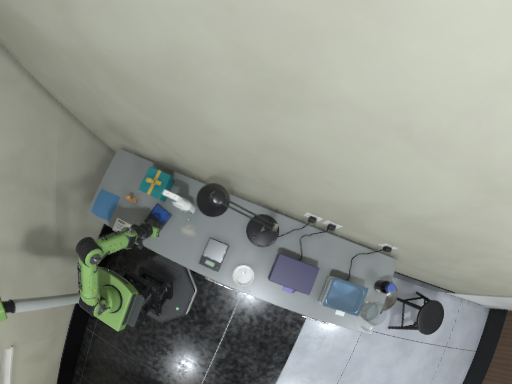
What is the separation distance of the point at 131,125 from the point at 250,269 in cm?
87.2

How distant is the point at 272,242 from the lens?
1.271 metres

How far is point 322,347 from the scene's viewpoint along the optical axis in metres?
1.883

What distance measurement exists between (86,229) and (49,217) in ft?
1.435

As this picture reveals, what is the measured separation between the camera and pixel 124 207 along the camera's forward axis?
1325mm

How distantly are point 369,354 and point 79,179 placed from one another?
2.746 meters

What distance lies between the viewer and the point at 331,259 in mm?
1266

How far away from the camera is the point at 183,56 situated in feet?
1.379

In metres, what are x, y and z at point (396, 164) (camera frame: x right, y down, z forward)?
(0.294, -0.058, 0.477)

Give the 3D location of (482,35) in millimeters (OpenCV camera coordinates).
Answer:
(241, -166, 157)

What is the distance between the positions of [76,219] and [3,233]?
0.626 m

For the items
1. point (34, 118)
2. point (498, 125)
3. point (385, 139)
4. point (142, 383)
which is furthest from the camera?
point (142, 383)

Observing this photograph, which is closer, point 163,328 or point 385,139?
point 385,139

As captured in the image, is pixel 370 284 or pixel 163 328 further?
pixel 163 328

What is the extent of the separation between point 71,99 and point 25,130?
1.017ft

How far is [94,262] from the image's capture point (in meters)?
0.768

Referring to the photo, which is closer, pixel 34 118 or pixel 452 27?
pixel 452 27

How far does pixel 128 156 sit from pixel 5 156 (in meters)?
0.748

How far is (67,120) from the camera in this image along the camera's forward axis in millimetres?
1127

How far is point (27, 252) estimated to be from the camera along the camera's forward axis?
1068 mm

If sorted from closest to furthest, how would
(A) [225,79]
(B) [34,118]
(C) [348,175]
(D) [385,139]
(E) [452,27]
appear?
(E) [452,27]
(D) [385,139]
(A) [225,79]
(C) [348,175]
(B) [34,118]

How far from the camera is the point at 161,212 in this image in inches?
51.46

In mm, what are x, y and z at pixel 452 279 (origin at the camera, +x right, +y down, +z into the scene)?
(1298, 578, 1266)
